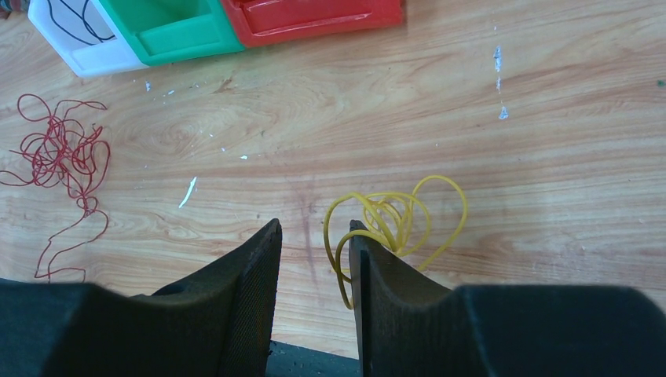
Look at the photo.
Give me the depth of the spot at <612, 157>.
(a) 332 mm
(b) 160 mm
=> b
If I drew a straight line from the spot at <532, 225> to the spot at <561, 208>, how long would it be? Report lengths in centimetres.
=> 1.5 cm.
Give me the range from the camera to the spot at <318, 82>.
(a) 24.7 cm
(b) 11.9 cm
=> a
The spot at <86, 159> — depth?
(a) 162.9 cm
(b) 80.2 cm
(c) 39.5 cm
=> c
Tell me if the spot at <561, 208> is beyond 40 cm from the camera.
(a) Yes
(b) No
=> b
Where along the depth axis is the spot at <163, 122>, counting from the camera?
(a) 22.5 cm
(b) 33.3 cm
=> b
